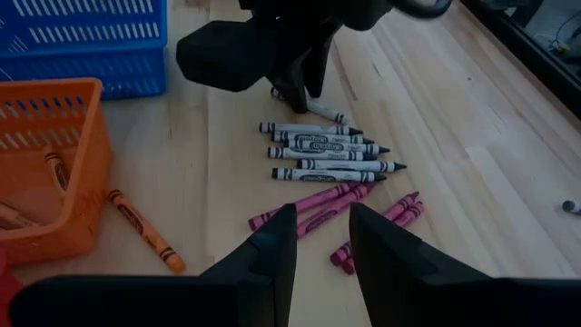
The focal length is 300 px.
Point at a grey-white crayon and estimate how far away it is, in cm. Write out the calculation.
Pixel: (287, 173)
Edge pixels: (272, 173), (385, 178)
Size in the image = √((385 − 272)² + (178 − 173)²) = 113 px
Real size ≈ 9.0 cm
Distance from the camera = focal length × real size ÷ size in the image = 300 × 9.0 ÷ 113 = 23.9 cm
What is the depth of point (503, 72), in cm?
35.8
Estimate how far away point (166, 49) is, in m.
0.32
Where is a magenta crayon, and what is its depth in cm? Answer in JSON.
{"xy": [339, 204], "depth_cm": 21.9}
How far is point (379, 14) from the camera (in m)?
0.19
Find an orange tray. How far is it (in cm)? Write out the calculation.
Pixel: (51, 113)
Edge pixels: (55, 80), (55, 258)
Size in the image = 258 − 80 = 178 px
Real size ≈ 11.4 cm
Distance from the camera = focal length × real size ÷ size in the image = 300 × 11.4 ÷ 178 = 19.2 cm
